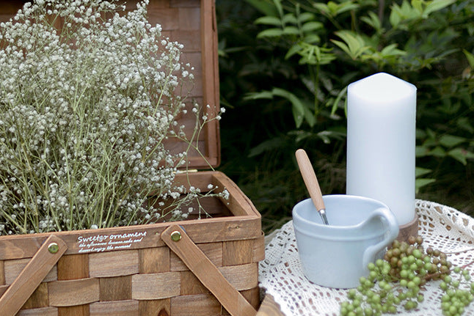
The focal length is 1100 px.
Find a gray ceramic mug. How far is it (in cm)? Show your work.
Location: (342, 238)
Opposite edges: (301, 259), (392, 212)
Span in the image = sqrt((392 - 301)**2 + (259 - 212)**2) = 102 px
Real span ~ 9.7 cm
Distance = focal length * real span / span in the image = 1100 * 9.7 / 102 = 104.6 cm
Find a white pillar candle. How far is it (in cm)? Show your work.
Location: (383, 143)
Opposite edges: (377, 74), (399, 223)
Span in the image = sqrt((399 - 377)**2 + (223 - 74)**2) = 151 px
Real span ~ 15.3 cm
Distance = focal length * real span / span in the image = 1100 * 15.3 / 151 = 111.5 cm
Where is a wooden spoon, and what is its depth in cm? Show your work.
Location: (311, 182)
Opposite edges: (299, 149), (326, 223)
Span in the image = sqrt((326 - 299)**2 + (223 - 149)**2) = 79 px
Real span ~ 7.9 cm
Distance = focal length * real span / span in the image = 1100 * 7.9 / 79 = 110.0 cm
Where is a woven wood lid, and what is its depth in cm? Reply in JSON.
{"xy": [163, 10], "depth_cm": 126.0}
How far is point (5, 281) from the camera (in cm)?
101.5
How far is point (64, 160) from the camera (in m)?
1.07
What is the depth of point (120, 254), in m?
1.03
